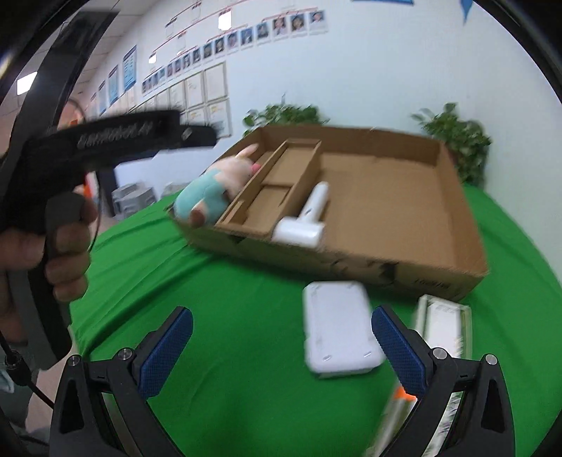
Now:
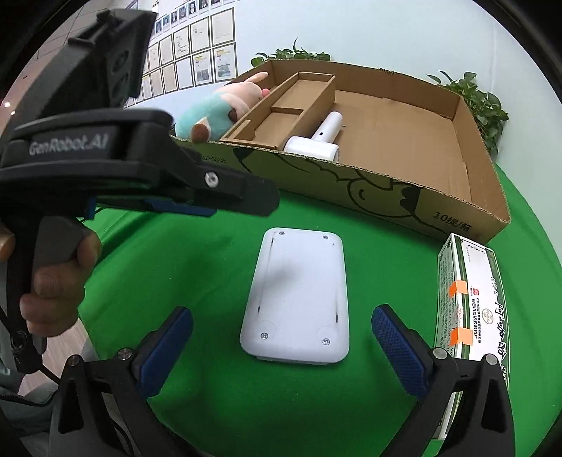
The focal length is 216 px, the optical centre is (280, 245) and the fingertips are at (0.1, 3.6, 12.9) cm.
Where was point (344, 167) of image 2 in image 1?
[325, 253]
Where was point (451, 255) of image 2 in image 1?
[418, 319]
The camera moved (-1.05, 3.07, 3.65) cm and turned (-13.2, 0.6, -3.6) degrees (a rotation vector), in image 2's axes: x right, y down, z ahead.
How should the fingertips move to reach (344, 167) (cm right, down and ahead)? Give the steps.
Match in image 1: (325, 253)
Lens distortion: too large to triangulate
Depth ≈ 18.3 cm
Right of the camera ≈ 5.9 cm
Down from the camera ≈ -7.2 cm
Offset = (right, down, depth) − fingertips = (5.9, -7.2, 18.3) − (0.1, 3.6, 12.9) = (5.8, -10.8, 5.4) cm
Between the fingers? no
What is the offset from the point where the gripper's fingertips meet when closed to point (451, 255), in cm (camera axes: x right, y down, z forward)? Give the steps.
Match in image 1: (418, 319)
Lens distortion: too large to triangulate
Depth ≈ 15.1 cm
Right of the camera ≈ 15.6 cm
Down from the camera ≈ 0.9 cm
Offset = (right, down, depth) − fingertips = (15.6, 0.9, 15.1) − (0.1, 3.6, 12.9) = (15.5, -2.7, 2.2) cm
Between the fingers? no
